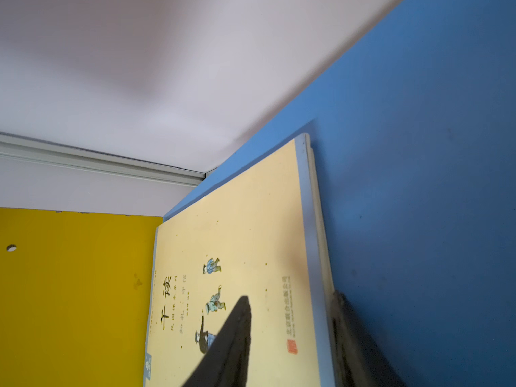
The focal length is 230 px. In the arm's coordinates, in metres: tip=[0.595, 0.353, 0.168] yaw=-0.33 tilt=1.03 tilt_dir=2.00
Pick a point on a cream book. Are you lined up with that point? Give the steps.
Cream book: at (238, 234)
Going straight down, the gripper lands at: (306, 304)
Gap right in the image ~ -0.064 m
Gap up in the image ~ 0.027 m
Image right, in the arm's axes = (cos(yaw), sin(yaw)) = (cos(-0.33), sin(-0.33)) = (0.946, -0.324)
Image up, in the arm's axes = (-sin(yaw), cos(yaw)) = (0.324, 0.946)
Move = gap right * image right + gap up * image up = -0.064 * (0.946, -0.324) + 0.027 * (0.324, 0.946) = (-0.052, 0.046) m
Target = tip + move = (0.595, 0.353) + (-0.052, 0.046) = (0.543, 0.399) m
Length of the move = sqrt((-0.052)**2 + 0.046**2) = 0.069 m
Lined up (within 0.02 m)? 0.069 >= 0.02, so no
